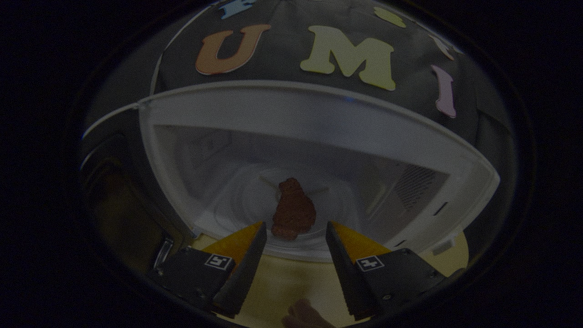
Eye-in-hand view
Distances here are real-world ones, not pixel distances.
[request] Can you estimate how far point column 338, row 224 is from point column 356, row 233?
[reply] Approximately 2.3 centimeters
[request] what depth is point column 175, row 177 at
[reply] Approximately 15.1 centimeters
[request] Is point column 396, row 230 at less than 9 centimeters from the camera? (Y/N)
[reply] N
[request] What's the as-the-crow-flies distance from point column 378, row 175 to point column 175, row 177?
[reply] Approximately 31.0 centimeters
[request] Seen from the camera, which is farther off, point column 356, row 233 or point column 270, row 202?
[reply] Point column 270, row 202
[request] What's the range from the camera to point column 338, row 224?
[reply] Approximately 12.7 centimeters
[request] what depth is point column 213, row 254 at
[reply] Approximately 6.6 centimeters
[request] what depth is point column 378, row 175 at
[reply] Approximately 21.9 centimeters
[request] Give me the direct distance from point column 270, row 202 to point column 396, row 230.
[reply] Approximately 21.7 centimeters
